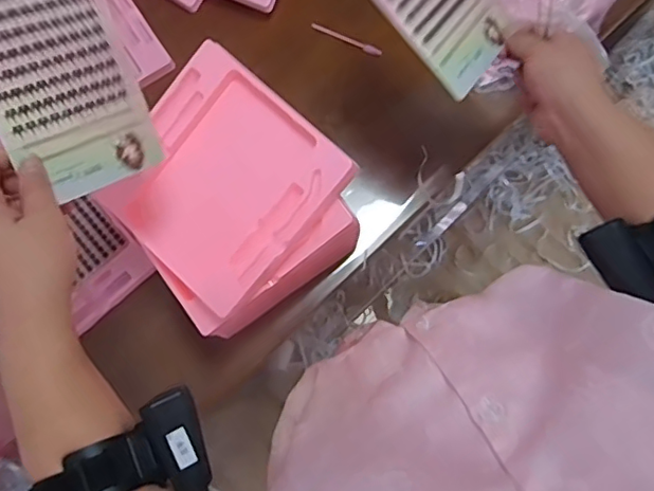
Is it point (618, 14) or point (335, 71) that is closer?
point (335, 71)

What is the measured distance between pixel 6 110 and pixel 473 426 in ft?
1.205

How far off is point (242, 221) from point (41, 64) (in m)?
0.219

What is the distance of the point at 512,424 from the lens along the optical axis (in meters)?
0.312

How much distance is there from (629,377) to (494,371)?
7.8cm

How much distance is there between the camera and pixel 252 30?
0.773 metres

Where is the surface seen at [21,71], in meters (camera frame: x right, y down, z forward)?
(-0.212, -0.121, 0.417)

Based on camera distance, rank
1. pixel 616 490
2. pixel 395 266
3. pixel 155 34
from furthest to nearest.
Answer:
pixel 395 266 > pixel 155 34 > pixel 616 490

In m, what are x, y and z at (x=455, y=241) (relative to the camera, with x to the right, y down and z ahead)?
(0.329, -0.009, 1.537)

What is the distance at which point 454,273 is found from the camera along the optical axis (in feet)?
4.959

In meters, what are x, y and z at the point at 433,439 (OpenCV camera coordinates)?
(0.056, 0.103, 0.318)

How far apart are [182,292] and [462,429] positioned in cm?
34.8

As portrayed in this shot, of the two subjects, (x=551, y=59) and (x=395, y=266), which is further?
(x=395, y=266)

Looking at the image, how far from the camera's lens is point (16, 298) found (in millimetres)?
383

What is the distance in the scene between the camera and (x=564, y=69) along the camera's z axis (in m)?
0.511

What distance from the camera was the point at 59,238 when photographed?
41.8 centimetres

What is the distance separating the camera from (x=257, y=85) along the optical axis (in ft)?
1.850

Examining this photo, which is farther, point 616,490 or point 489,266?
point 489,266

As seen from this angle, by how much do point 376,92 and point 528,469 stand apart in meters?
0.572

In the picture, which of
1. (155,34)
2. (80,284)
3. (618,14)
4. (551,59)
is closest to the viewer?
(551,59)

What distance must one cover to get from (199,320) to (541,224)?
4.152 ft

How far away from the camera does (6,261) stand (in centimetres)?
38.6

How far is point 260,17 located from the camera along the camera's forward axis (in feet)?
2.528
